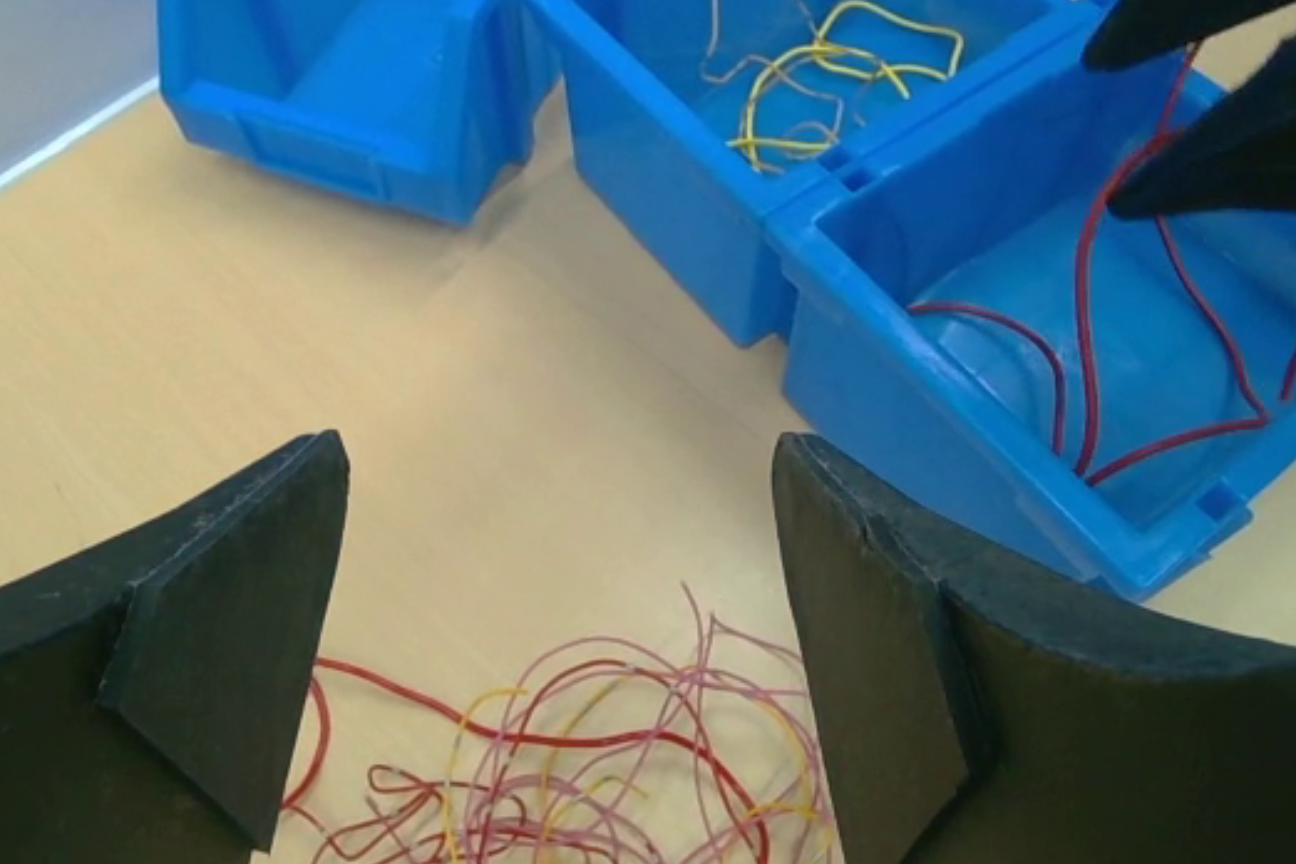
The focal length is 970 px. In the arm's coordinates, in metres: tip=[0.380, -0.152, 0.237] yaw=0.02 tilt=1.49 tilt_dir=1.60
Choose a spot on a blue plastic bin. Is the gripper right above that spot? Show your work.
Blue plastic bin: at (348, 38)
Going straight down, the gripper lands at: (626, 757)
Offset right in the picture ≈ -0.142 m
Offset up in the picture ≈ 0.362 m
Picture right, in the arm's axes = (cos(yaw), sin(yaw)) = (cos(0.02), sin(0.02)) = (1.000, 0.020)
Picture up, in the arm's axes = (-sin(yaw), cos(yaw)) = (-0.020, 1.000)
Move = offset right · picture right + offset up · picture up = -0.142 · (1.000, 0.020) + 0.362 · (-0.020, 1.000) = (-0.149, 0.359) m
Target = tip + move = (0.380, -0.152) + (-0.149, 0.359) = (0.231, 0.207) m
Length of the move = √((-0.149)² + 0.359²) = 0.389 m
Lined up (within 0.02 m)? 0.389 ≥ 0.02, so no
